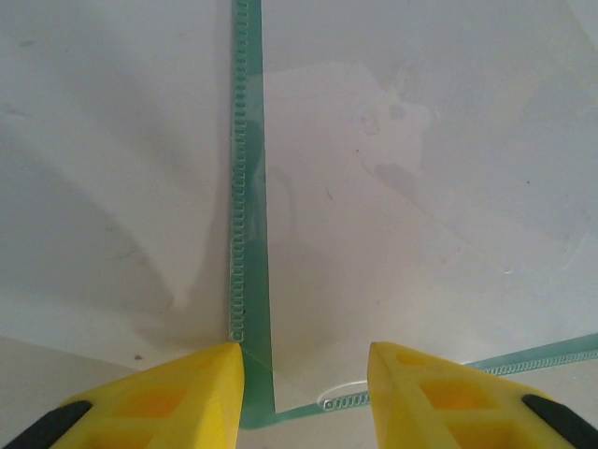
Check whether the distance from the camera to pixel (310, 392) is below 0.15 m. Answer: Yes.
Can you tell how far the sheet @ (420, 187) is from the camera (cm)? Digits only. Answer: 11.0
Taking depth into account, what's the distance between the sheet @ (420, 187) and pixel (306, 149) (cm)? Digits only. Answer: 3.8
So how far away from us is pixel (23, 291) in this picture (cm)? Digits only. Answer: 8.2
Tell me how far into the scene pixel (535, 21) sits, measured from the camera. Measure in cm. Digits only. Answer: 11.2
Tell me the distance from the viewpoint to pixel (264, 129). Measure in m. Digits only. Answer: 0.092
